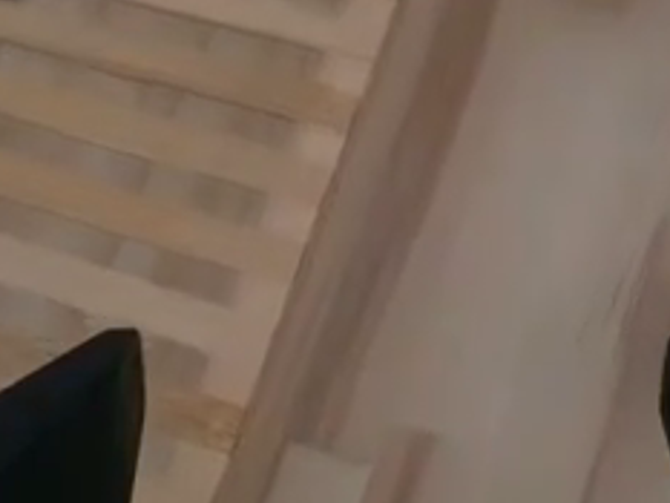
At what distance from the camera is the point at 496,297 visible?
1.503ft

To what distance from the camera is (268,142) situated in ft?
1.031

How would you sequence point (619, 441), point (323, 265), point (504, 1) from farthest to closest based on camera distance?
1. point (504, 1)
2. point (323, 265)
3. point (619, 441)

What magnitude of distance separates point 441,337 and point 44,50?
0.230 metres

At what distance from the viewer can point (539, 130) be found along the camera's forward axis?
483 millimetres

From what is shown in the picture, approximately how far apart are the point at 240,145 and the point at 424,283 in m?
0.180

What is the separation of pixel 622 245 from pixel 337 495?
185mm

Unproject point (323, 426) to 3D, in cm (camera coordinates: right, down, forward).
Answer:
(-0.5, 8.3, 44.5)

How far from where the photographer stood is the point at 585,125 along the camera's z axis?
1.581 feet

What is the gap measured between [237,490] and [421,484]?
0.085 m

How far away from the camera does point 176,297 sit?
0.293 meters

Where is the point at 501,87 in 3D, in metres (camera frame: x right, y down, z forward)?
(0.088, -0.087, 0.492)

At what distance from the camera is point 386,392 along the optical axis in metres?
0.447

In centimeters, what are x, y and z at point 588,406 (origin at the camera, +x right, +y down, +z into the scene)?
(11.9, 7.3, 43.9)

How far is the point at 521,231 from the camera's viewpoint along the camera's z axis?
18.41 inches

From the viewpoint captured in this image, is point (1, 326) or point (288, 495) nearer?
point (1, 326)

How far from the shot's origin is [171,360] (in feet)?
0.962

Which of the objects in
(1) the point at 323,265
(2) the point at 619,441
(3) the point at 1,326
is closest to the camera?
(3) the point at 1,326

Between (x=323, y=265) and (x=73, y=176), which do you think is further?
(x=323, y=265)

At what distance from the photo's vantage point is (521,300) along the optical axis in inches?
17.98

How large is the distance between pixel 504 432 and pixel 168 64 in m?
0.234

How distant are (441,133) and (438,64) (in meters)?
0.040
